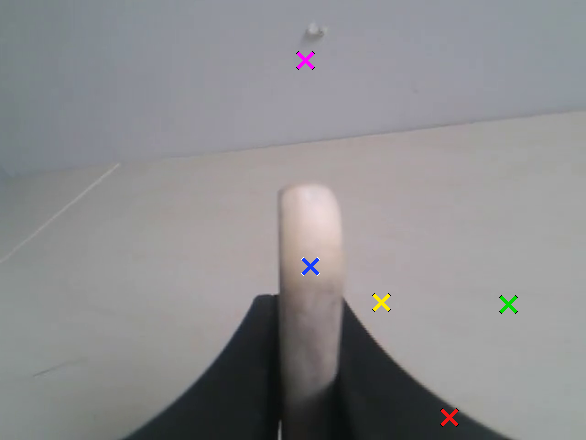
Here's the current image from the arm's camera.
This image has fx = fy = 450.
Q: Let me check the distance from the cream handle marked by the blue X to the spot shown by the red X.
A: approximately 31 mm
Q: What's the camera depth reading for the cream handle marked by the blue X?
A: approximately 79 mm
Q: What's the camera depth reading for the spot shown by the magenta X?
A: approximately 497 mm
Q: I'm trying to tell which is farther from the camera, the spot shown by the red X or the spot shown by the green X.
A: the spot shown by the green X
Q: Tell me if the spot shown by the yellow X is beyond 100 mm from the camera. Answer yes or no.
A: yes
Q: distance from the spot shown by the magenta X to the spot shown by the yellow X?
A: approximately 294 mm
